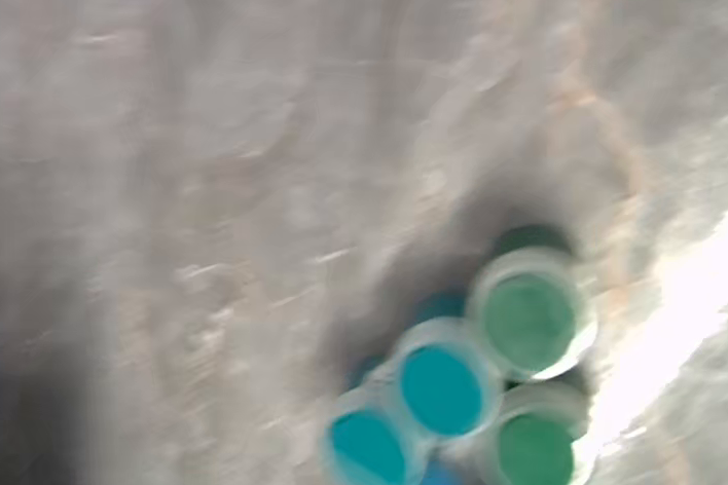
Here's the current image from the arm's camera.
Prompt: How wide must the gripper open to fit around the green-lidded can at (530, 310)?
Response: 3.2cm.

Prompt: What's the range from the camera to the green-lidded can at (530, 310)?
Response: 19.2cm.

